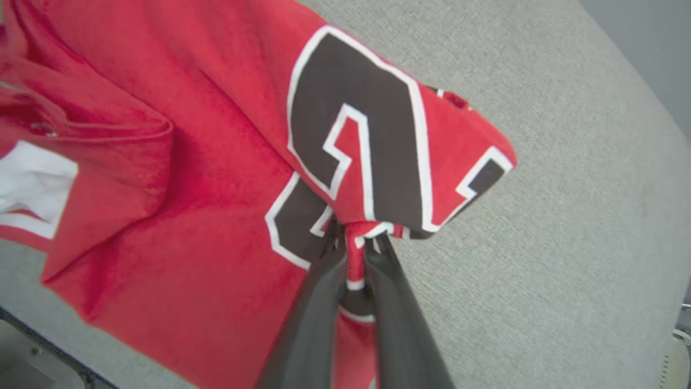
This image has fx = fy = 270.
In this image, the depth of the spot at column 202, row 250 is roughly 0.134 m.
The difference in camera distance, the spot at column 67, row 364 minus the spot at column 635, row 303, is -0.083 m.
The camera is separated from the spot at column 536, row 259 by 0.193 m.
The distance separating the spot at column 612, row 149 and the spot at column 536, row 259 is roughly 0.138 m.
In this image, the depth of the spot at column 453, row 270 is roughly 0.175 m.
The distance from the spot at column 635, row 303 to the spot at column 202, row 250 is 0.357 m.
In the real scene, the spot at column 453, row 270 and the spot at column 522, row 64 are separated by 0.170 m, point to point.
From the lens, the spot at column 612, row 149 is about 0.228 m away.
